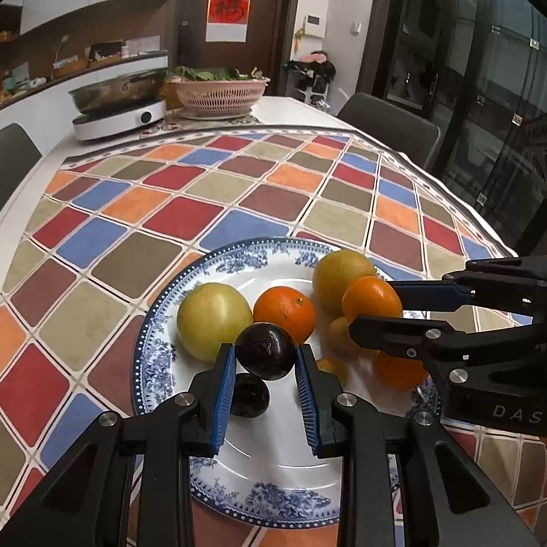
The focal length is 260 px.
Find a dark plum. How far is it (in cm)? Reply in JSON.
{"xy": [265, 357], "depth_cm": 10.7}
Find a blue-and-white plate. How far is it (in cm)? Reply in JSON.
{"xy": [159, 362], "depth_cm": 14.9}
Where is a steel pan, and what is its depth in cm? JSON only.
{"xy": [116, 93], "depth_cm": 36.9}
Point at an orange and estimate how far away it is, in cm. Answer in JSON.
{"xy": [371, 296], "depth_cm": 13.7}
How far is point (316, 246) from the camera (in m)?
0.227
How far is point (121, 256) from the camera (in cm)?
21.8
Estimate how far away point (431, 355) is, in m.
0.085
